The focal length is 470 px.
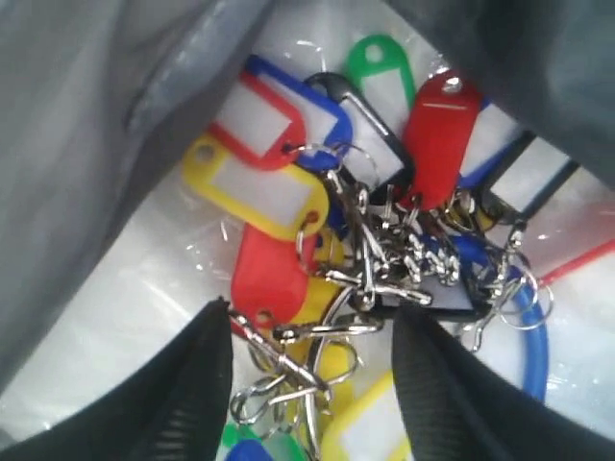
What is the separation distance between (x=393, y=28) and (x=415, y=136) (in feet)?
0.112

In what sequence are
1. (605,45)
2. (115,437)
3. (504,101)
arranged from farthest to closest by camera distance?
(504,101)
(605,45)
(115,437)

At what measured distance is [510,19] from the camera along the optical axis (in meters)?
0.114

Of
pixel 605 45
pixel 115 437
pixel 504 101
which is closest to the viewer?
pixel 115 437

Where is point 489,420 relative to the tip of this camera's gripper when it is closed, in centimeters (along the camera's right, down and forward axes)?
(2.6, 0.0, -4.7)

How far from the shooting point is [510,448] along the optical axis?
0.065 meters

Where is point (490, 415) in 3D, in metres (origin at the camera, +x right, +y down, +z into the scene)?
(0.028, 0.031, 0.072)

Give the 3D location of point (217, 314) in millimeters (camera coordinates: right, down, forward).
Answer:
(-22, 26, 119)

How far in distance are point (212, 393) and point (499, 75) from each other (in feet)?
0.356

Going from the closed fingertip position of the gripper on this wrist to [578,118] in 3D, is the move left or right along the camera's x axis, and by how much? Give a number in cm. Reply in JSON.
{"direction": "right", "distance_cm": 6.4}

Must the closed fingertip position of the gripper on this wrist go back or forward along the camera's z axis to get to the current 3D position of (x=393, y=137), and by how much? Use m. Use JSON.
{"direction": "forward", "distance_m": 0.031}

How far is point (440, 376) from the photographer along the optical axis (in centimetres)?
9.4

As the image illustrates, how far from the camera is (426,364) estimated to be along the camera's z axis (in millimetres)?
102

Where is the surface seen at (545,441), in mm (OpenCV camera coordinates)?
(31, 31, 63)

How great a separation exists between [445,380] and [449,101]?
90 mm

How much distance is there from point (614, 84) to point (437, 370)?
2.96 inches

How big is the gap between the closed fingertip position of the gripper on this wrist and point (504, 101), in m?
0.082

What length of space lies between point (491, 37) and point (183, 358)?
0.105 m

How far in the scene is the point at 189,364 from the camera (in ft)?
0.311

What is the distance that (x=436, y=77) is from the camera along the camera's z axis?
151 millimetres

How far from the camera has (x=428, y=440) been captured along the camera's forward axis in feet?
0.346

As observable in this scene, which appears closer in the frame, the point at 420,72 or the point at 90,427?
the point at 90,427

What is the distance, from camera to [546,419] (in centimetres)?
6.9

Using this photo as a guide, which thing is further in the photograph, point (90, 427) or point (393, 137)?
point (393, 137)

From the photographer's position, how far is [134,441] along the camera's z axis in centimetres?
6.8

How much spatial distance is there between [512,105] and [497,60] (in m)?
0.013

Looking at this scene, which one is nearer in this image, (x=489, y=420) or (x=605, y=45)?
(x=489, y=420)
